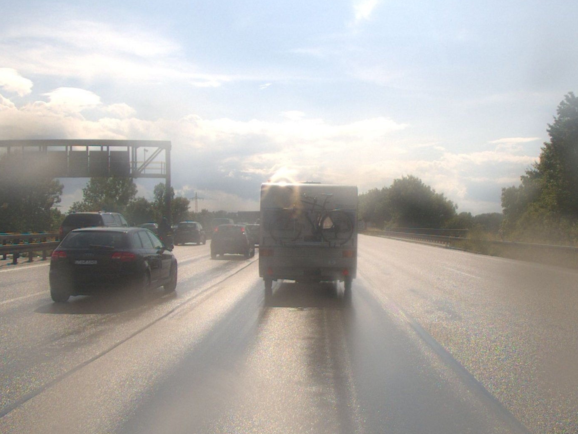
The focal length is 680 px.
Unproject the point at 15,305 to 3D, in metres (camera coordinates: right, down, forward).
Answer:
(-5.04, 1.56, 12.78)

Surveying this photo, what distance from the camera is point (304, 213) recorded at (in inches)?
570

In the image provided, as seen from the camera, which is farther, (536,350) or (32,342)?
(32,342)

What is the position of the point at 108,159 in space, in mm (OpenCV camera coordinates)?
(-15085, -4560, 57554)

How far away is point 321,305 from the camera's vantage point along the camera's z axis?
14.5m

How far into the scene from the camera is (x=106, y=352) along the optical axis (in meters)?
8.07

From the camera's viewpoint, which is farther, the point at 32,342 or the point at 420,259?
the point at 420,259

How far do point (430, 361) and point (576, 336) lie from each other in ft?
10.2

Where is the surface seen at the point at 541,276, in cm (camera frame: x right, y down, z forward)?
(785, 177, 2059)

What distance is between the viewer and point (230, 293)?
14961 mm

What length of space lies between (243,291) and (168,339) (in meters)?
6.52

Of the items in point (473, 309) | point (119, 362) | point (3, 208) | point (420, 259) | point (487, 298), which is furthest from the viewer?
point (3, 208)

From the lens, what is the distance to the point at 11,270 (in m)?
22.0

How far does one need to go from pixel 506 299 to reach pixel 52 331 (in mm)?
8964

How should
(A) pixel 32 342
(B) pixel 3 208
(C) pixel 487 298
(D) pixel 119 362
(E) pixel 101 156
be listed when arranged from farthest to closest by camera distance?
(B) pixel 3 208
(E) pixel 101 156
(C) pixel 487 298
(A) pixel 32 342
(D) pixel 119 362

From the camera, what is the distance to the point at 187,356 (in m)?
7.87

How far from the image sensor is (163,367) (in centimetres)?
735

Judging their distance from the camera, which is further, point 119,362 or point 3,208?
point 3,208

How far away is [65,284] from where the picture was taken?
12029 mm

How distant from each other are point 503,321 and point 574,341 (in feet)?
6.48

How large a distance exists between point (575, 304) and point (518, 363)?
6585mm

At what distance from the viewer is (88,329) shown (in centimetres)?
1001

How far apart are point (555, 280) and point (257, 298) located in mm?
9619
